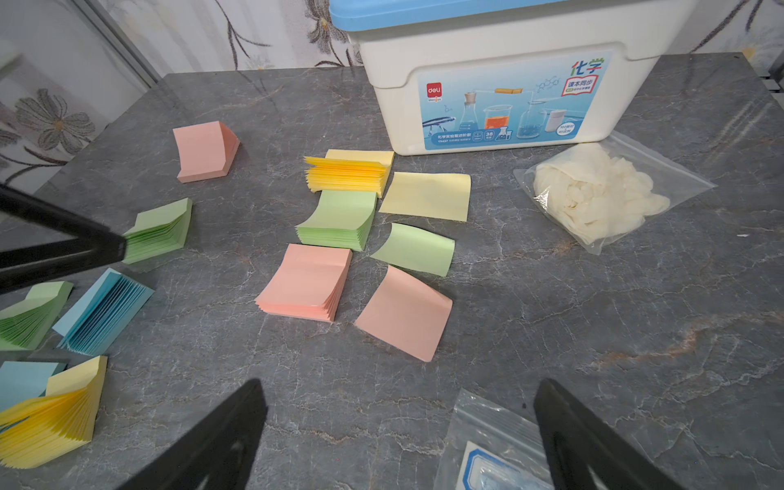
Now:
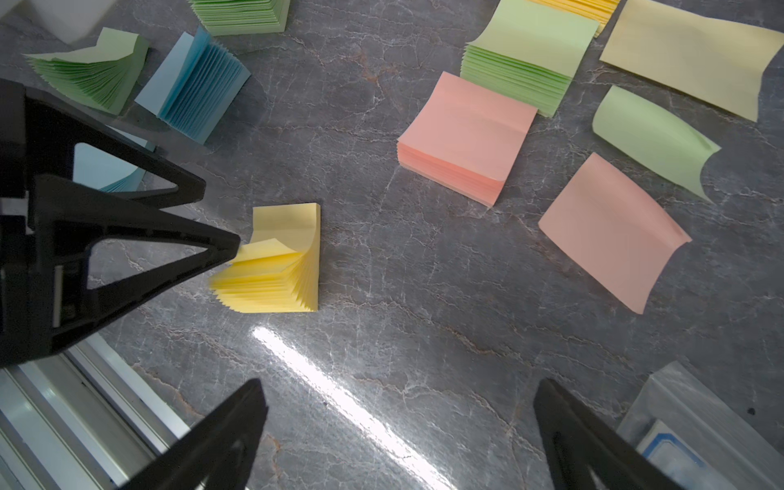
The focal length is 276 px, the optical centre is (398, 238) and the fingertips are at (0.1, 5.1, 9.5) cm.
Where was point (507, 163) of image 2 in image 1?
[328, 290]
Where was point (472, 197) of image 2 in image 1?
[319, 320]
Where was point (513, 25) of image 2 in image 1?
[329, 205]
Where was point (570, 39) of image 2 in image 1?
[363, 204]
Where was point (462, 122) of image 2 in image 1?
[302, 272]
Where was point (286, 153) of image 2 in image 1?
[181, 333]
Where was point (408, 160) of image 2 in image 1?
[269, 309]
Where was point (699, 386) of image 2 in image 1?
[485, 402]
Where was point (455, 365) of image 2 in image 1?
[320, 462]
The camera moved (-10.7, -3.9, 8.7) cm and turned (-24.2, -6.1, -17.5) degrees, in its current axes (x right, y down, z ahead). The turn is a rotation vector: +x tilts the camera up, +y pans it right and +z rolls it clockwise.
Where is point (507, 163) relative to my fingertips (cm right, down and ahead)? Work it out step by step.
Match in image 1: (328, 290)
Lens distortion: small
Without the rotation = (328, 290) rotated by (24.2, 6.1, 17.5) degrees = (363, 154)
Parallax in x = 363 - 507 = -144 px
Pixels from centre = 363 - 398 = -35 px
Depth = (focal length × move right - pixels from centre × move ahead) / parallax = (276 × (-10.7) - (-35) × 8.7) / (-144) = (-2953.2 - (-304.5)) / (-144) = -2648.7 / (-144) = 18.4 cm
Right of the camera ≈ 7.2 cm
Down from the camera ≈ -4.6 cm
Offset = (right, down, depth) - fingertips = (7.2, -4.6, 18.4) - (0.1, 5.1, 9.5) = (7.1, -9.7, 8.9) cm
Between the fingers? no
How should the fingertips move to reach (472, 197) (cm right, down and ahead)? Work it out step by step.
Match in image 1: (319, 320)
Lens distortion: small
Without the rotation = (319, 320) rotated by (24.2, 6.1, 17.5) degrees = (348, 180)
Parallax in x = 348 - 472 = -124 px
Pixels from centre = 348 - 398 = -50 px
Depth = (focal length × move right - pixels from centre × move ahead) / parallax = (276 × (-10.7) - (-50) × 8.7) / (-124) = (-2953.2 - (-435)) / (-124) = -2518.2 / (-124) = 20.3 cm
Right of the camera ≈ 5.4 cm
Down from the camera ≈ -2.7 cm
Offset = (right, down, depth) - fingertips = (5.4, -2.7, 20.3) - (0.1, 5.1, 9.5) = (5.3, -7.8, 10.8) cm
Between the fingers? no
